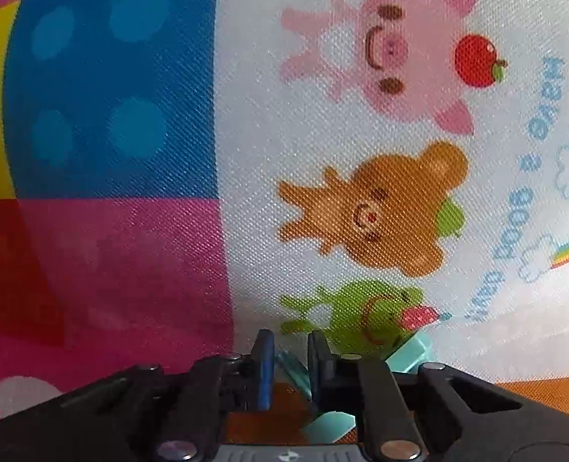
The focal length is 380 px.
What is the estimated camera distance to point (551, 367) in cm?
15.4

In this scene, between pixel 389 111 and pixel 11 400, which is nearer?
pixel 389 111

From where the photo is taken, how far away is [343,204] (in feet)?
0.46

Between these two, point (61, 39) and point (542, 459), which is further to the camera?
point (61, 39)

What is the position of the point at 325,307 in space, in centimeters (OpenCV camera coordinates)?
(1.8, 3.3, 16.0)

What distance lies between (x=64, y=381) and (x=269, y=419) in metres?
0.12

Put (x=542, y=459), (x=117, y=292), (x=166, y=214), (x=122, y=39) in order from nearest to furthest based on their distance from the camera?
(x=542, y=459), (x=122, y=39), (x=166, y=214), (x=117, y=292)

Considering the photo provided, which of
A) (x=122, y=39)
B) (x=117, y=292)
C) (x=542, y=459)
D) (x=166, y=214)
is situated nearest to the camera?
(x=542, y=459)

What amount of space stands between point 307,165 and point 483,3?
9.1 centimetres

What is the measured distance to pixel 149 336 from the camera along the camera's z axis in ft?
0.57

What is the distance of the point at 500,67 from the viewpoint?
11.2 cm

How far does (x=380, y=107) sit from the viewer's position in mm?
124

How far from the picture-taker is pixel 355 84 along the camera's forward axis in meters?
0.12

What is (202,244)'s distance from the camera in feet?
0.51

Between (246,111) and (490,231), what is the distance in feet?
0.36

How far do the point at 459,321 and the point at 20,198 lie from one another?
21.9 cm

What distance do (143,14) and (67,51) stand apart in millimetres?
37

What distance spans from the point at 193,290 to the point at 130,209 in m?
0.05

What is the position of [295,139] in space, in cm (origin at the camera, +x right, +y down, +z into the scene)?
(0.4, -3.3, 13.1)

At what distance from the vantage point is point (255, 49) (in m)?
0.12

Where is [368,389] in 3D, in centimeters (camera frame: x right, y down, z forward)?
(1.9, 3.5, 7.8)

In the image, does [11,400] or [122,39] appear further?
[11,400]

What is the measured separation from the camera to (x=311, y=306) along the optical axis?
16.1 cm
